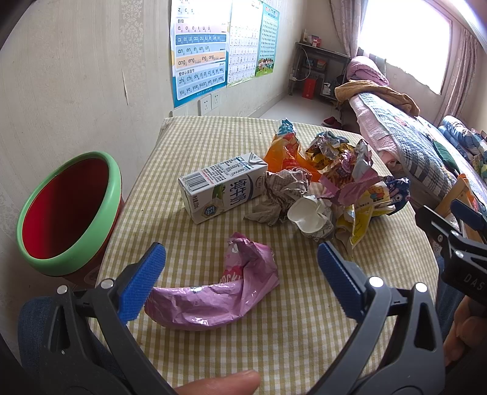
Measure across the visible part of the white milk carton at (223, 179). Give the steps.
True size ≈ 5.9 cm
Edges: (217, 163), (234, 206)
Apparent size = √((234 − 217)² + (206 − 163)²) = 46 px
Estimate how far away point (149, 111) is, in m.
0.53
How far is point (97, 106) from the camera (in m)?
0.34
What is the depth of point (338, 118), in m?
1.78
